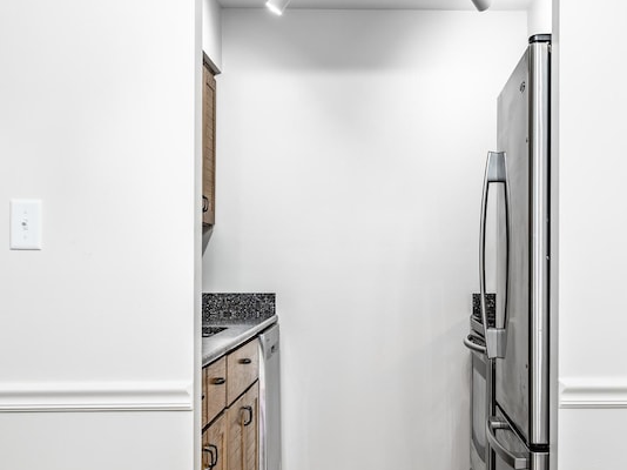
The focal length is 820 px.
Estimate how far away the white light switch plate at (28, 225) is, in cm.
218.0
